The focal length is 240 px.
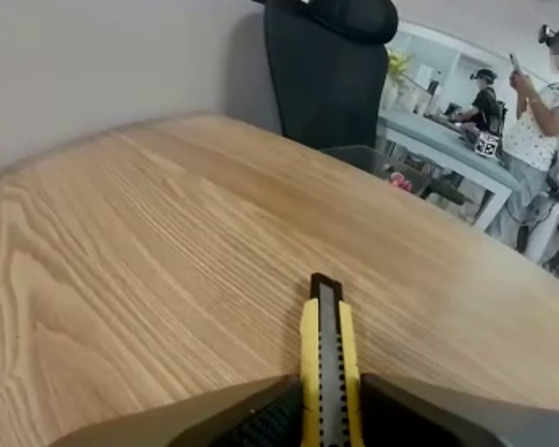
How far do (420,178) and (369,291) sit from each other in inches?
26.24

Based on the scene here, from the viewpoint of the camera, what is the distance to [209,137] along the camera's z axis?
0.37m

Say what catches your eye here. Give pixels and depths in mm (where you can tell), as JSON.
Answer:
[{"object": "counter", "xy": [112, 255], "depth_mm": 167}, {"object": "utility knife", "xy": [325, 336]}]

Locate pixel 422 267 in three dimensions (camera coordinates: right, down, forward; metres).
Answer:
(0.129, 0.038, 0.194)

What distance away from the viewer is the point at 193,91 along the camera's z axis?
1.590 ft

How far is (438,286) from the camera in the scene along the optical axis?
175 mm

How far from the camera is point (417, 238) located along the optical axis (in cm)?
23.0

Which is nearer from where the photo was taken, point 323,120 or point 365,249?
point 365,249

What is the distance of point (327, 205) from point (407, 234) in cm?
9.2

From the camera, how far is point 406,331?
0.14 meters

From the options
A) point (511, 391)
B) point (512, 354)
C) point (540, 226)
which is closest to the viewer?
point (511, 391)

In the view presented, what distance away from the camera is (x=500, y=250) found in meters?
0.24

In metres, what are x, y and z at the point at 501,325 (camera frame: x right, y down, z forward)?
(0.188, 0.084, 0.142)

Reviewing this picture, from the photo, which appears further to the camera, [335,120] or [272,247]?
[335,120]

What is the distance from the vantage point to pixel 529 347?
12.2cm

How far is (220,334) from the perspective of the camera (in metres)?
0.13

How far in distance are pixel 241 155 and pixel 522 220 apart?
129.6 cm

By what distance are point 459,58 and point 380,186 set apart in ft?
17.35
